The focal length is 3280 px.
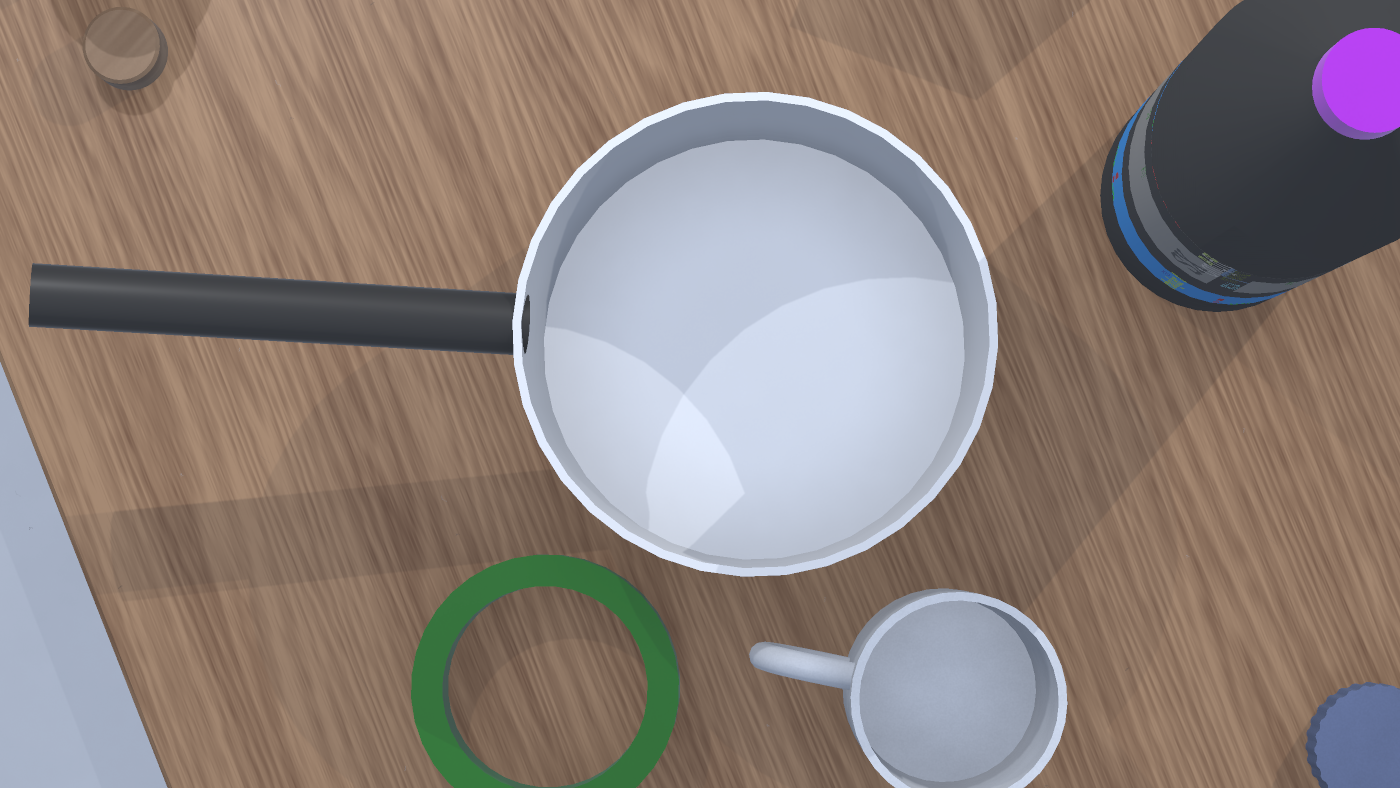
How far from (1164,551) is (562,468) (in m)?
0.243

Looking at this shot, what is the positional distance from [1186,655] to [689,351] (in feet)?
0.719

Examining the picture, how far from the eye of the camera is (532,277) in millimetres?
1163

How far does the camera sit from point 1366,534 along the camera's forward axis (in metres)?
1.236

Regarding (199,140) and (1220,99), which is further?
(199,140)

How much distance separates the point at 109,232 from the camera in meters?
1.248

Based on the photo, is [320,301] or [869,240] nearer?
[320,301]

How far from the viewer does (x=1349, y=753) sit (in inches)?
47.75

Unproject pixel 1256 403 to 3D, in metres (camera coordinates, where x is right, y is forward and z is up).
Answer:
(0.210, 1.239, -0.004)

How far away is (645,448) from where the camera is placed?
1237 mm

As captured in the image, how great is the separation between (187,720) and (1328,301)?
45.9 cm

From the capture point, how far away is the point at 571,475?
1.162 metres

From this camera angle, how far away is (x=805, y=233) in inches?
48.83

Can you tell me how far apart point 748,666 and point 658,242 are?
0.164 meters

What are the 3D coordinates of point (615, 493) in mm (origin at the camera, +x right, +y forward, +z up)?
(-32, 1237, -37)

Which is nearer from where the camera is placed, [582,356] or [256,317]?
[256,317]

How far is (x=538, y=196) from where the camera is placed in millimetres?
1246

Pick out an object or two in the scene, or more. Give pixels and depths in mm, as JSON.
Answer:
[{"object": "bottle", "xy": [1262, 155], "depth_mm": 982}, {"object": "cylinder", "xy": [125, 48], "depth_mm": 1230}]
